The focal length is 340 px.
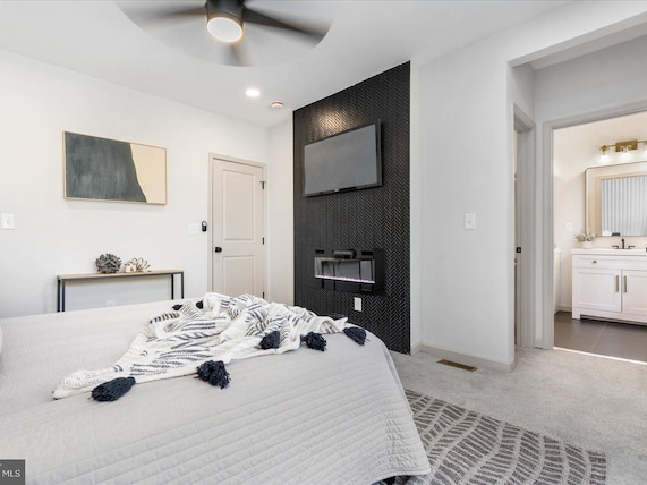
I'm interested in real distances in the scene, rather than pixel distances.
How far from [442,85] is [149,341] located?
2968 mm

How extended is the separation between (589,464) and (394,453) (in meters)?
0.95

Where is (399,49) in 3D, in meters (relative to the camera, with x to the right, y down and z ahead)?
(0.62, -1.59, 2.85)

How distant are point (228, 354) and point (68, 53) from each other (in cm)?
312

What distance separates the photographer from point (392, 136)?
314cm

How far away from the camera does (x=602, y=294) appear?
434 centimetres

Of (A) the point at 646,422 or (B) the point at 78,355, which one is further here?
(A) the point at 646,422

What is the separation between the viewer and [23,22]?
2335mm

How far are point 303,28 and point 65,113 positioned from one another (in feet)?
8.18

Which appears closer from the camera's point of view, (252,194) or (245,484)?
(245,484)

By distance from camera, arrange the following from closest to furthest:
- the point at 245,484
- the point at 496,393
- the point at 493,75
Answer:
the point at 245,484 → the point at 496,393 → the point at 493,75

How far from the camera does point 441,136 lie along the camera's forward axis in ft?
9.83

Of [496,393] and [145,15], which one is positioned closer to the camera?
[145,15]

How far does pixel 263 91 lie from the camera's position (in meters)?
3.56

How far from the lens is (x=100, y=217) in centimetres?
320

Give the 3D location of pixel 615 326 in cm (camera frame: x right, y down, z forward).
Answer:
(339, 98, 412)

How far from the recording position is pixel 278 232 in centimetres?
451

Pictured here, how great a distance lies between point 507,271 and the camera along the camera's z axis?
2613 mm

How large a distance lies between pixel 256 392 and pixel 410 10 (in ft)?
8.41

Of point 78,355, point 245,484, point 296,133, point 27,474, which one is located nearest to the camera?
point 27,474

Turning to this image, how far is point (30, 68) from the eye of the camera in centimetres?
281

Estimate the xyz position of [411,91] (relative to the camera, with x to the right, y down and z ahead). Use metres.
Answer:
(0.78, -1.35, 3.08)

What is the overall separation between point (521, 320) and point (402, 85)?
8.06ft
